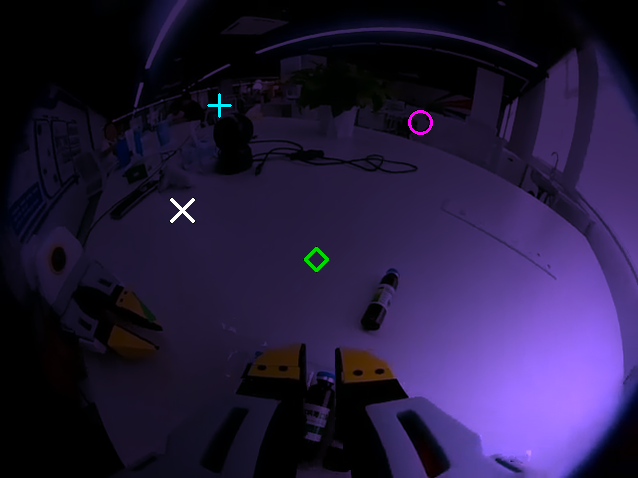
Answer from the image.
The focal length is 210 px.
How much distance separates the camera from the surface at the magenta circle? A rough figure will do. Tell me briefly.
Roughly 237 centimeters.
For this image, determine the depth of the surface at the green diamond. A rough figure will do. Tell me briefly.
Approximately 24 centimeters.
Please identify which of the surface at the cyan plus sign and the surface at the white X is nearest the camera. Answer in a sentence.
The closer one is the surface at the white X.
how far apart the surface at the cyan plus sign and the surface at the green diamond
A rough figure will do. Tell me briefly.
Roughly 533 centimeters in a straight line.
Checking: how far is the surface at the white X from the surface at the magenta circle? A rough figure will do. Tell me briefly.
Close to 305 centimeters.
